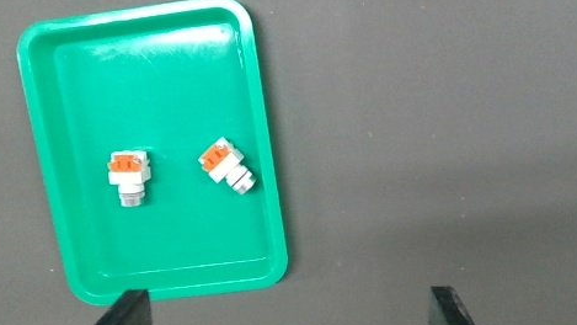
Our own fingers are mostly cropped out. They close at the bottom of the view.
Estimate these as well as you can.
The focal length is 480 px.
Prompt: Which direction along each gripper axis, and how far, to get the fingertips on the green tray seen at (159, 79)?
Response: 179 mm to the left, 97 mm up and 395 mm forward.

